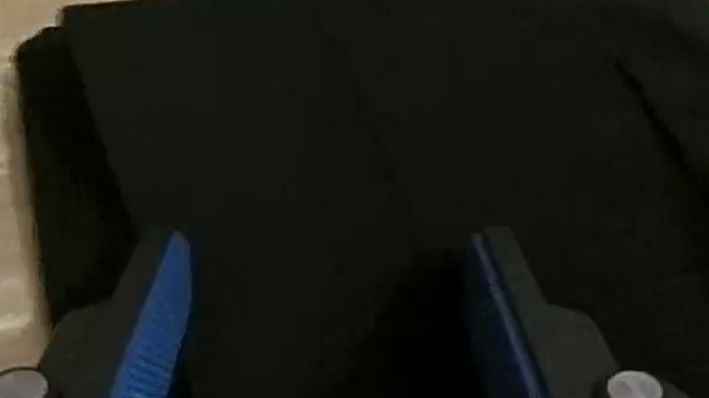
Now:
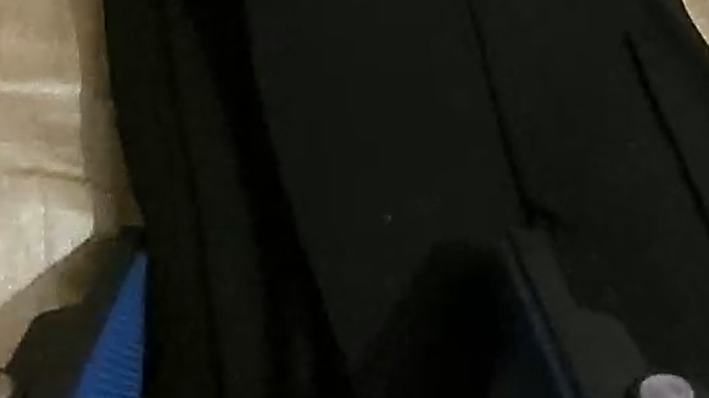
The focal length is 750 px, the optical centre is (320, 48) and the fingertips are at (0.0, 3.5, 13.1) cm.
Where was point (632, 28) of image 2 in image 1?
[629, 54]
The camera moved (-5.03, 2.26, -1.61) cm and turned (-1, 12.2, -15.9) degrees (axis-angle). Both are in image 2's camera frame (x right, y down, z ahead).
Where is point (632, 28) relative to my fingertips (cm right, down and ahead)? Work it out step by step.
In image 1: (629, 54)
Lens distortion: large, but it has little effect on this depth
Corrected for the turn = (629, 54) rotated by (1, -12.2, 15.9) degrees = (446, 99)
Parallax in x = 446 - 632 = -186 px
Pixels from centre = 446 - 320 = 126 px
Depth = (focal length * move right - pixels from centre * move ahead) / parallax = (750 * (-5.03) - 126 * (-1.61)) / (-186) = (-3772.5 - (-202.86)) / (-186) = -3569.64 / (-186) = 19.2 cm
Right of the camera ≈ 8.5 cm
Down from the camera ≈ -0.5 cm
Offset = (right, down, depth) - fingertips = (8.5, -0.5, 19.2) - (0.0, 3.5, 13.1) = (8.5, -4.0, 6.1) cm
Would the fingertips close on that exact spot? no
